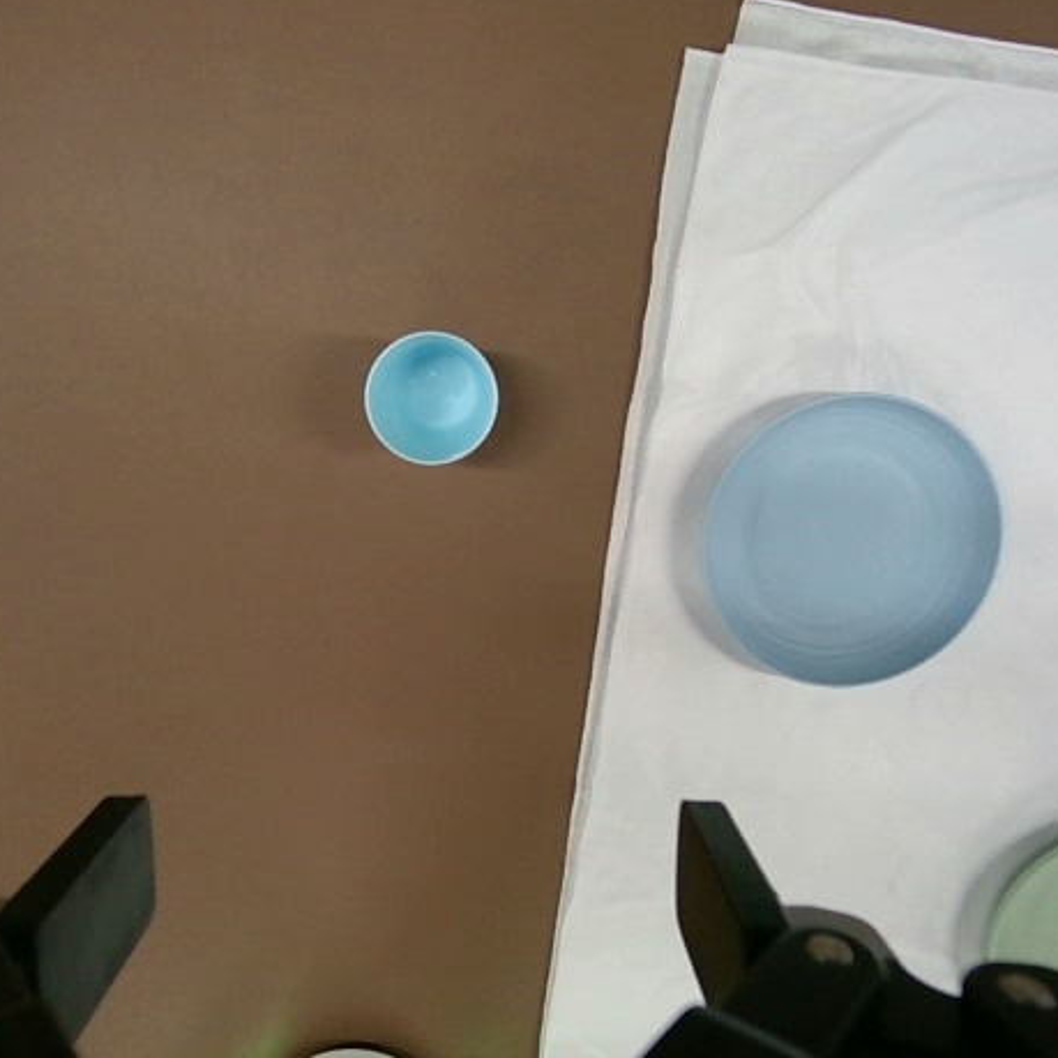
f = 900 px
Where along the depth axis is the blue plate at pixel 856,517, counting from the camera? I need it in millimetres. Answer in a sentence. Measured from the camera, the blue plate at pixel 856,517 is 597 millimetres away.
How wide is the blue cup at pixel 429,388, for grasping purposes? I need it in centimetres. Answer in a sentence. The real width of the blue cup at pixel 429,388 is roughly 8.3 centimetres.
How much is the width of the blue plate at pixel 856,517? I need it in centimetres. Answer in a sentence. The width across the blue plate at pixel 856,517 works out to 19.8 centimetres.
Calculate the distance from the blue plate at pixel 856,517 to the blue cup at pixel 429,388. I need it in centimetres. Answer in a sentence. The vector from the blue plate at pixel 856,517 to the blue cup at pixel 429,388 has a length of 29.8 centimetres.
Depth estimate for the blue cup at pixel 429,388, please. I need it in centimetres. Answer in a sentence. The blue cup at pixel 429,388 lies at roughly 58.6 centimetres from the camera.
